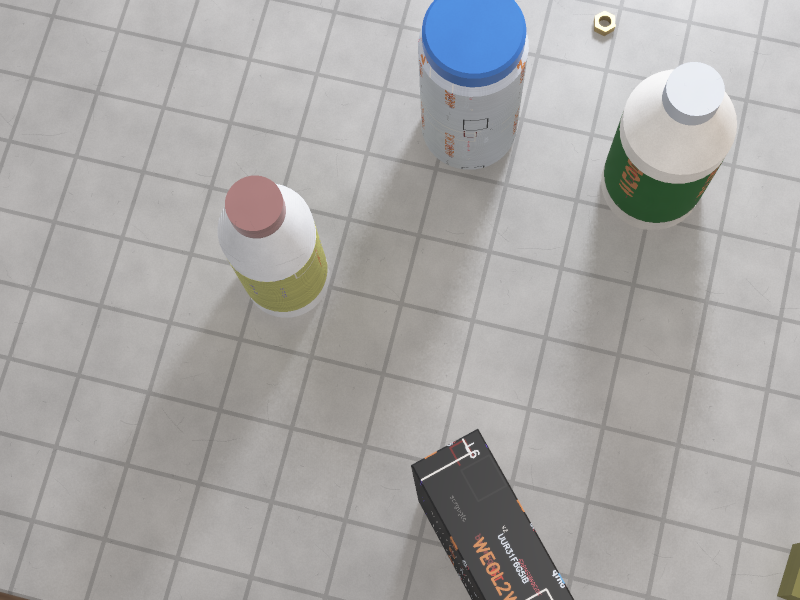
the jar @ 471,79–the bottle @ 668,146 distance (mm) ... 112
viewer distance to the bottle @ 668,146 (mm) ... 672
the jar @ 471,79 range from camera (mm) ... 662
the spot at 349,22 compared to the spot at 279,260, nearer ... spot at 279,260
depth at the spot at 255,154 (mm) ... 801
